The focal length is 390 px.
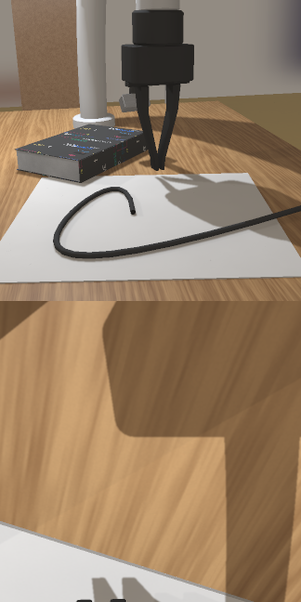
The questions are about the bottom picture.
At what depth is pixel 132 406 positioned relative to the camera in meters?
0.090

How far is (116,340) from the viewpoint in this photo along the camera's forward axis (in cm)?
8.2

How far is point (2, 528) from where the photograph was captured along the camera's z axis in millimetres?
107

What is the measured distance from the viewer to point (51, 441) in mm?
94

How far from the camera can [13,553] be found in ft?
0.369

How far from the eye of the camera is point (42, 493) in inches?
4.03

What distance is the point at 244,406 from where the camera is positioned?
0.090 meters

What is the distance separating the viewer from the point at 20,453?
9.6 cm

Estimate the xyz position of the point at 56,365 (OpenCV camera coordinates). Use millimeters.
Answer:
(-20, -18, 84)

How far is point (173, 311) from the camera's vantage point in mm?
79

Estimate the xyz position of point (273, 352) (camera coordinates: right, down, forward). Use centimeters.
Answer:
(2.6, -2.1, 8.4)
